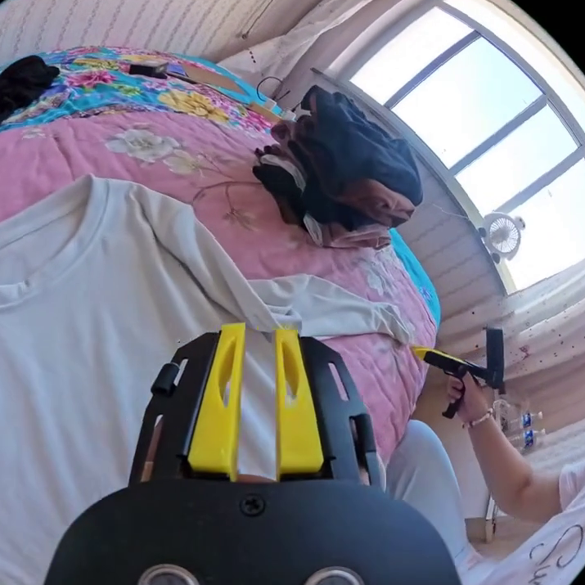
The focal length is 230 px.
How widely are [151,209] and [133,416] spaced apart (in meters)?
0.270

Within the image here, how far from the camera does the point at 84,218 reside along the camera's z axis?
216mm

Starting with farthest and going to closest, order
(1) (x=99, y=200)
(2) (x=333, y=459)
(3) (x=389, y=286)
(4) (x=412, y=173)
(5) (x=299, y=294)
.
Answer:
(3) (x=389, y=286) > (4) (x=412, y=173) > (5) (x=299, y=294) > (1) (x=99, y=200) > (2) (x=333, y=459)

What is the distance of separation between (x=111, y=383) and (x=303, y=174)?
0.544 m

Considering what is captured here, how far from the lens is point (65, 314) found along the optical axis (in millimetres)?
165

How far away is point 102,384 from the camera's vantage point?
161 millimetres

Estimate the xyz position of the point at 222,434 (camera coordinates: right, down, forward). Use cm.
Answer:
(-2.1, 4.4, 6.0)

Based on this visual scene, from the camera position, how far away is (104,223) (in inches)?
9.15

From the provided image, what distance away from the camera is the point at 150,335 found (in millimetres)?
215

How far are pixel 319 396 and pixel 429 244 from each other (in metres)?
1.765

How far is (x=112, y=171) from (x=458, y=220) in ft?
5.888

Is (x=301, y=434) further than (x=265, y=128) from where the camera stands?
No

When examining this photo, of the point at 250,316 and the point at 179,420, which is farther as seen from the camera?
the point at 250,316

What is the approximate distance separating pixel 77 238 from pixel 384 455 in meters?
0.600

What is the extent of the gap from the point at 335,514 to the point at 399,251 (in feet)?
3.380

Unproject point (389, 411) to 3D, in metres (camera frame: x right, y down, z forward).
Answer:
(0.203, 0.231, 0.403)

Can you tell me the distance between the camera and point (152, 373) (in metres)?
0.198

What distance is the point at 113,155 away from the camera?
0.286 metres

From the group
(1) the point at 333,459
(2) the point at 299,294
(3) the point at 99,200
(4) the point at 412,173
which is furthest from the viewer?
(4) the point at 412,173

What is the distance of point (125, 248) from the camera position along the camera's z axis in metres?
0.241

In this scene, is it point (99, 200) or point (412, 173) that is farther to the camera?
point (412, 173)

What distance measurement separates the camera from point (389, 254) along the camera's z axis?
0.811m

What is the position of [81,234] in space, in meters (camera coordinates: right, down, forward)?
(-0.257, -0.084, 0.207)
